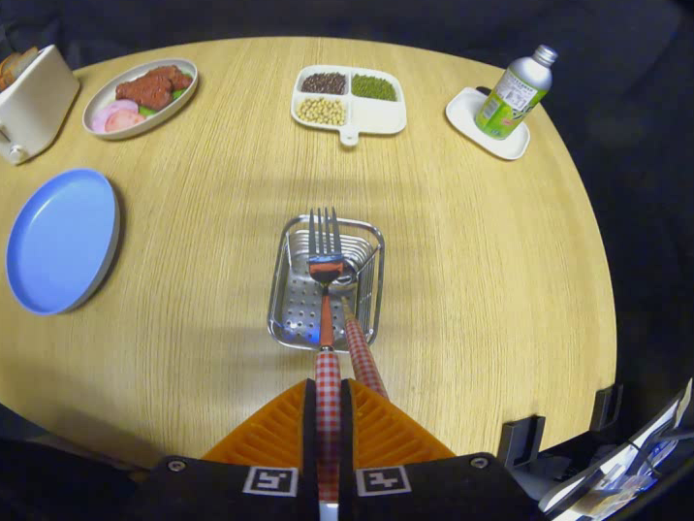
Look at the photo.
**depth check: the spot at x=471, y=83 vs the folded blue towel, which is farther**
not in view

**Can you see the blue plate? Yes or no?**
yes

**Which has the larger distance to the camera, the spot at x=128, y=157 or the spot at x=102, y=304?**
spot at x=128, y=157

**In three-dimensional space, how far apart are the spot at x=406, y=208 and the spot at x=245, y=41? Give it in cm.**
49.9

